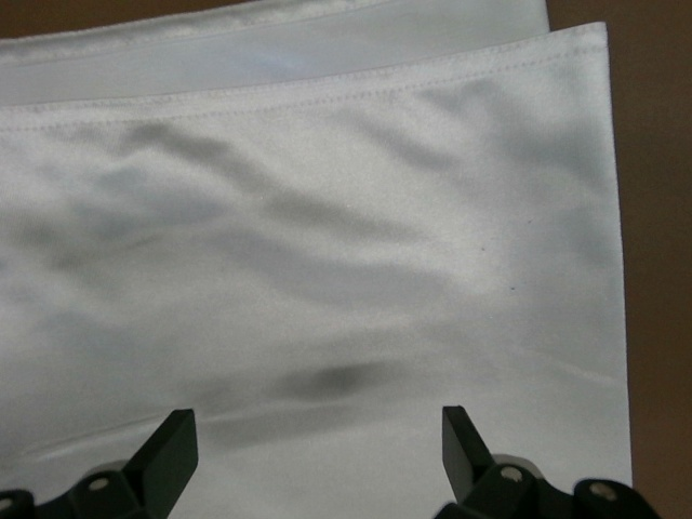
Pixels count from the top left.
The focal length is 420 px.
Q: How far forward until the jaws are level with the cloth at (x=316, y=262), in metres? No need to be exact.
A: 0.03
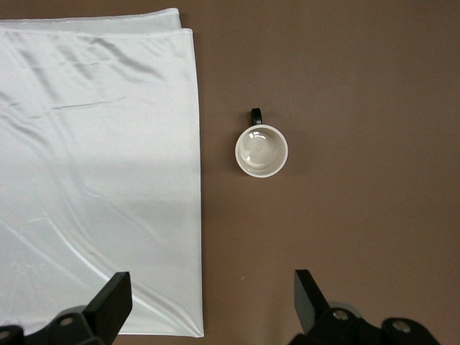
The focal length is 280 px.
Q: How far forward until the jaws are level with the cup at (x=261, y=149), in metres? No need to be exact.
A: 0.43
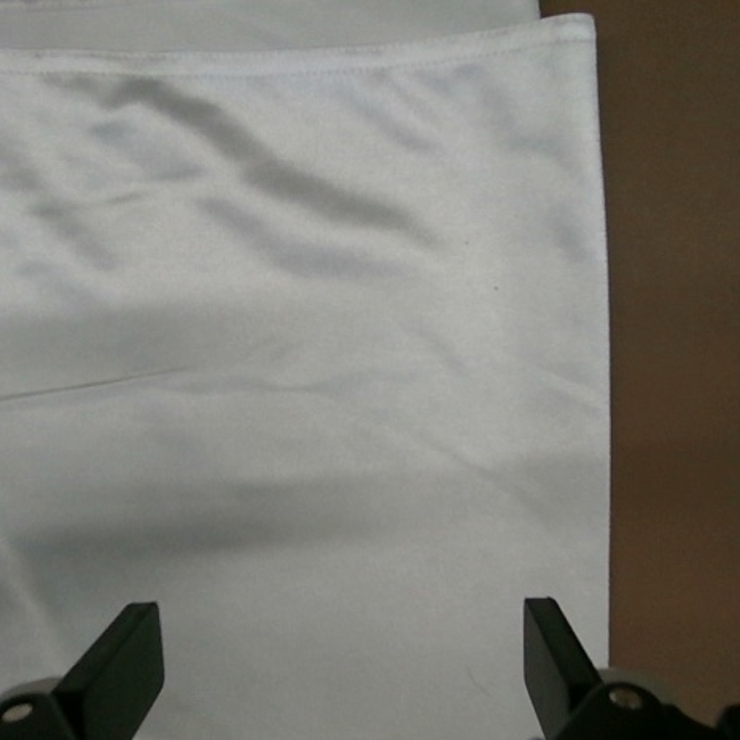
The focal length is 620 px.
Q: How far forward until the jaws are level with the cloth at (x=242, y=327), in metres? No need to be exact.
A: 0.13
